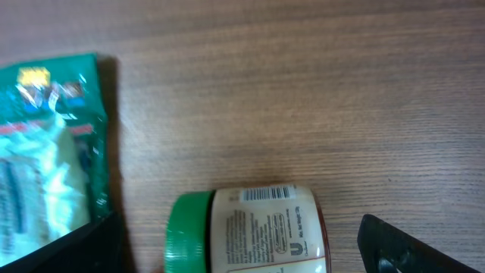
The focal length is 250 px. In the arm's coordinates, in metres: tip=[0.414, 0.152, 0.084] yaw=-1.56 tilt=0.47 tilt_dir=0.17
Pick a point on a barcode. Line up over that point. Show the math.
Barcode: pixel (276, 192)
Spot straight below the gripper: (246, 202)
Error right in the image ≈ 0.017 m
Error up in the image ≈ 0.004 m
Image right, in the arm's axes = (cos(yaw), sin(yaw)) = (cos(-1.56), sin(-1.56)) = (0.011, -1.000)
Image up, in the arm's axes = (-sin(yaw), cos(yaw)) = (1.000, 0.011)
Move = error right * image right + error up * image up = 0.017 * (0.011, -1.000) + 0.004 * (1.000, 0.011) = (0.004, -0.017) m
Target = tip + move = (0.414, 0.152) + (0.004, -0.017) = (0.418, 0.135) m
Distance to move = sqrt(0.004^2 + (-0.017)^2) = 0.017 m
Lined up already (within 0.02 m)? 0.017 < 0.02, so yes
